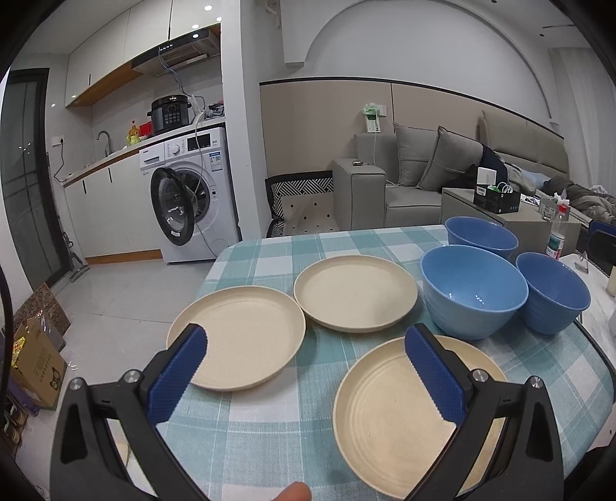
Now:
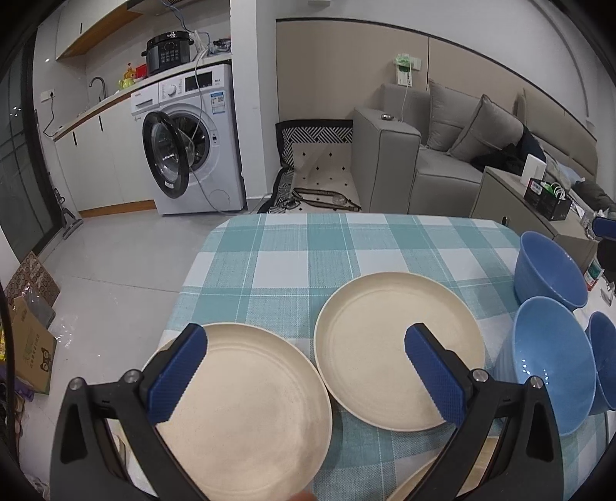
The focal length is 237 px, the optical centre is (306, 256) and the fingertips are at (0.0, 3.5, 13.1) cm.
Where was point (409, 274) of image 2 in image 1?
[361, 256]
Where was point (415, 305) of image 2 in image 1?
[365, 273]
